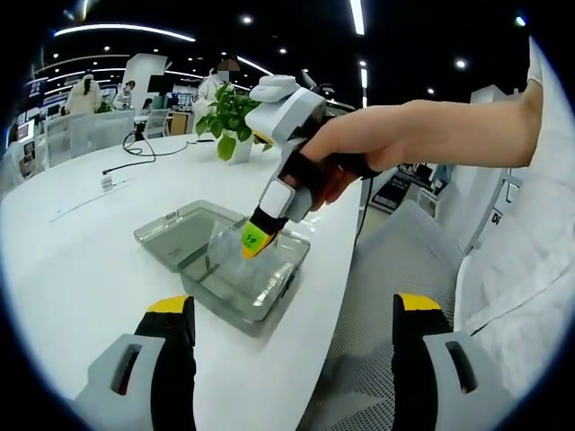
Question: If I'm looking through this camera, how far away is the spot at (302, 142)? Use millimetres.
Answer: 160 millimetres.

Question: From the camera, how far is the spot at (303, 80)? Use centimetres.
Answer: 173.9 centimetres.

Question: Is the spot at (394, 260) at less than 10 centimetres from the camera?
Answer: No.

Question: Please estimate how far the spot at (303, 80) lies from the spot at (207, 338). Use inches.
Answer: 90.2 inches.

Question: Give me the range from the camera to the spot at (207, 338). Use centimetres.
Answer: 16.0 centimetres.

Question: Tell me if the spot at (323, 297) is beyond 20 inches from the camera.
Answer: No.

